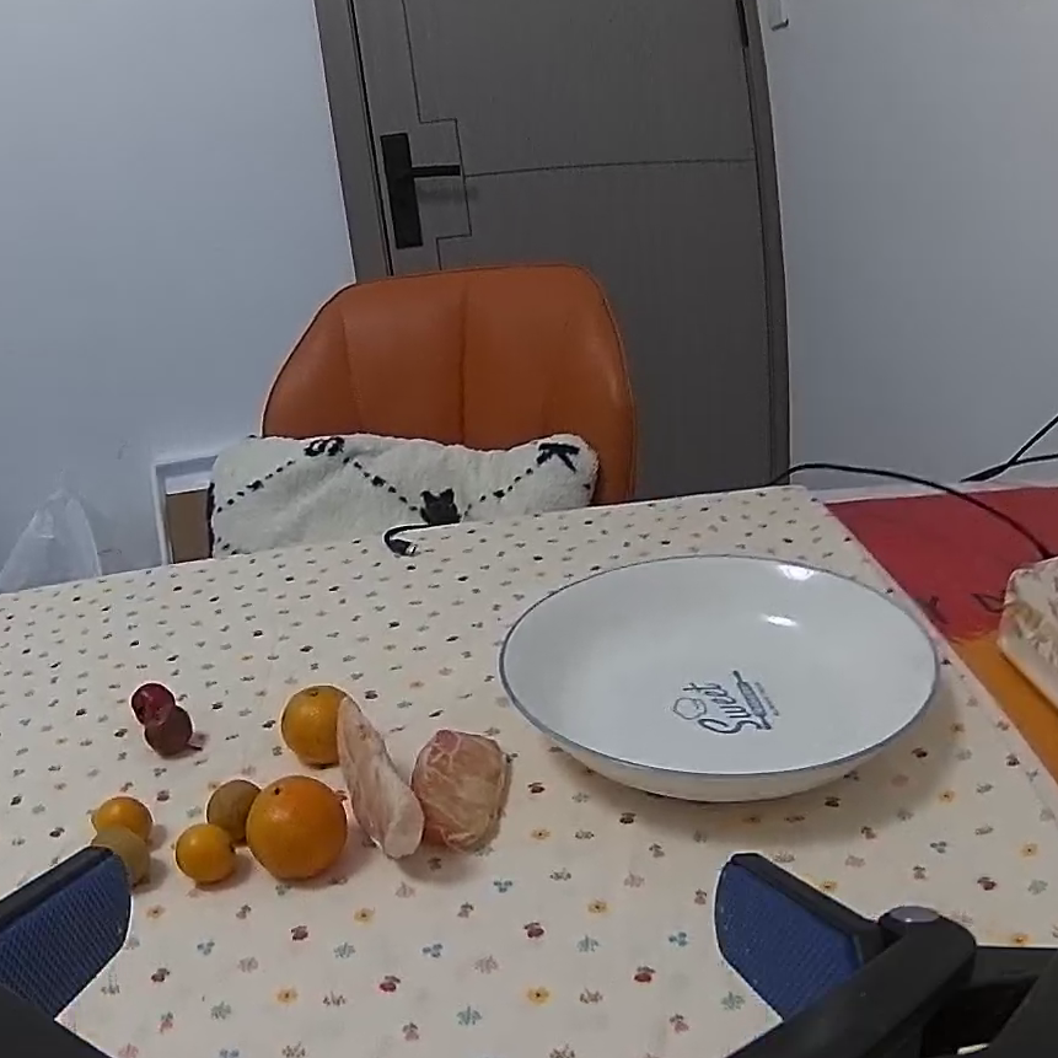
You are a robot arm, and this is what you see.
- If the image centre were the origin and the x-axis pointed left, would the white plate at (709, 677)'s x value be negative or positive?
- negative
- Which way should the white plate at (709, 677) be pushed to move it toward the middle of the photo, left or right?
- left
